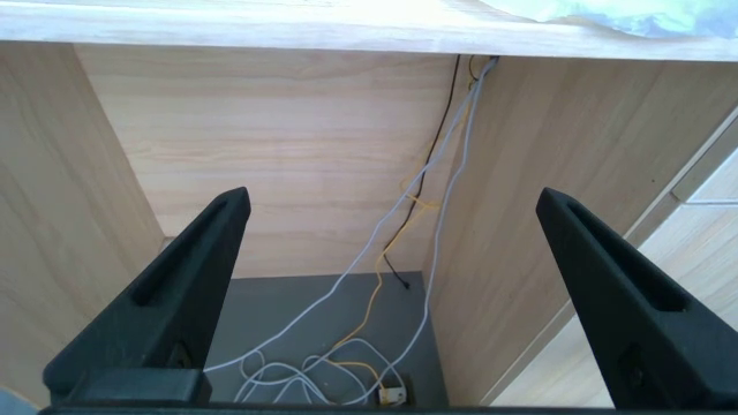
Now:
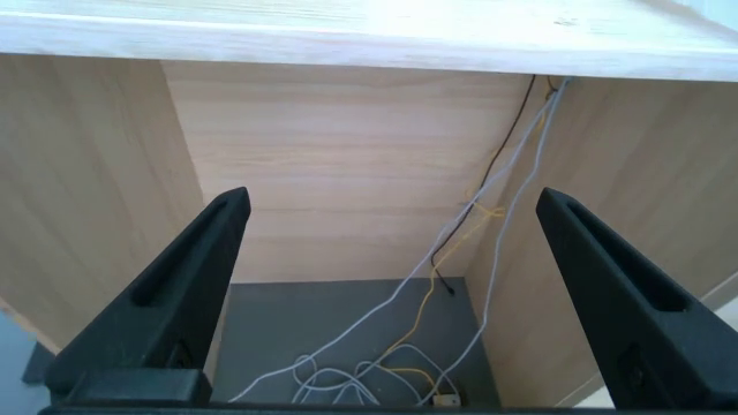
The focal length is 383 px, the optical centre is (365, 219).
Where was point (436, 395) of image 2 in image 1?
[381, 389]
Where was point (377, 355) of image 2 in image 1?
[326, 349]
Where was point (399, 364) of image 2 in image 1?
[346, 358]
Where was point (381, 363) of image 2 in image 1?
[329, 357]
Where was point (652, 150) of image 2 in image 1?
[547, 136]
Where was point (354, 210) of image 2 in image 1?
[297, 204]
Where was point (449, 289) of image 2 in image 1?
[404, 284]
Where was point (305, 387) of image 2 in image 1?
[250, 382]
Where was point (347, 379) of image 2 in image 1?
[294, 374]
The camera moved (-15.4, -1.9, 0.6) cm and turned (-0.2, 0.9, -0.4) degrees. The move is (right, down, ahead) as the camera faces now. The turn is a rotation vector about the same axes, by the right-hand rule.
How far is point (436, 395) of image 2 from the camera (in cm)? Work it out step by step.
Same point in image 1: (381, 389)
Lens distortion: small
Without the rotation = (381, 389) rotated by (0.2, -0.9, 0.4) degrees = (374, 387)
Disparity in x = 374 - 436 = -62 px
Pixels from centre = 374 - 365 = 9 px
Depth = (focal length · move right - pixels from centre · move ahead) / disparity = (383 · (-15.4) - 9 · 0.6) / (-62) = (-5898.2 - 5.4) / (-62) = -5903.6 / (-62) = 95.2 cm
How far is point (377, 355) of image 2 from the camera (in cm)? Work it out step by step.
Same point in image 1: (326, 349)
Lens distortion: small
Without the rotation = (326, 349) rotated by (0.2, -0.9, 0.4) degrees = (319, 347)
Disparity in x = 319 - 377 = -58 px
Pixels from centre = 319 - 365 = -46 px
Depth = (focal length · move right - pixels from centre · move ahead) / disparity = (383 · (-15.4) - (-46) · 0.6) / (-58) = (-5898.2 - (-27.6)) / (-58) = -5870.6 / (-58) = 101.2 cm
